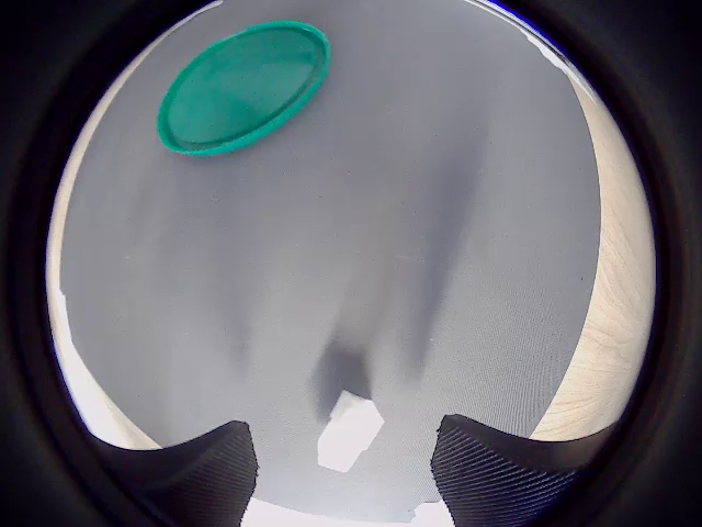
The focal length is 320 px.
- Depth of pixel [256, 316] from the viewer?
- 10.2 centimetres
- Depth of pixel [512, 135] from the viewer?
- 9.7 centimetres
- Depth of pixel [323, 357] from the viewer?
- 10.2 centimetres
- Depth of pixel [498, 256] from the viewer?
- 10.0 centimetres
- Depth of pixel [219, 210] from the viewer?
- 10.0 centimetres
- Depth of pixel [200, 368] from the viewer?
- 10.3 centimetres
